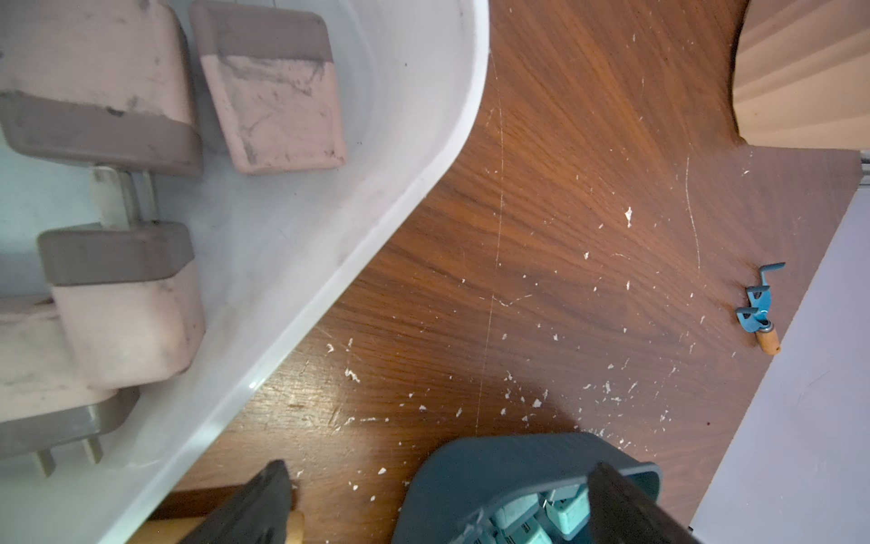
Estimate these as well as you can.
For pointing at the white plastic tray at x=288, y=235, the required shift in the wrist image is up.
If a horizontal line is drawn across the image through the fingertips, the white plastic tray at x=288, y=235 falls above it.
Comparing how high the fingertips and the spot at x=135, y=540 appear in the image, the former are higher.
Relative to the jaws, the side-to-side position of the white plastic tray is 6.5 centimetres to the left.
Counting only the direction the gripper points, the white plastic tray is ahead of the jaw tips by 6.9 centimetres.
